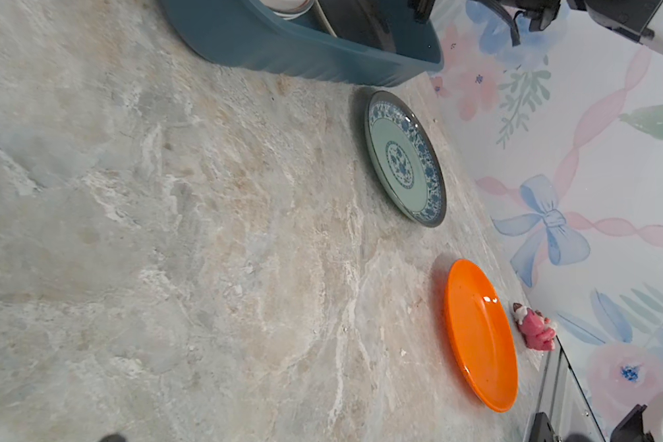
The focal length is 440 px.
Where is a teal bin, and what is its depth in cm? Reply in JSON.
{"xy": [217, 16], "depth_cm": 26.5}
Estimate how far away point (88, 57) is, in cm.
23.7
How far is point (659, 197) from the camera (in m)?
0.622
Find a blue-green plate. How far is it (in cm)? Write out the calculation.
Location: (401, 153)
Edges: (372, 96), (437, 225)
Apparent size = sqrt((437 - 372)**2 + (225 - 96)**2) = 144 px
Actual size ~ 15.0 cm
Depth = focal length * actual size / apparent size = 440 * 15.0 / 144 = 45.8 cm
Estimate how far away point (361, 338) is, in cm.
33.6
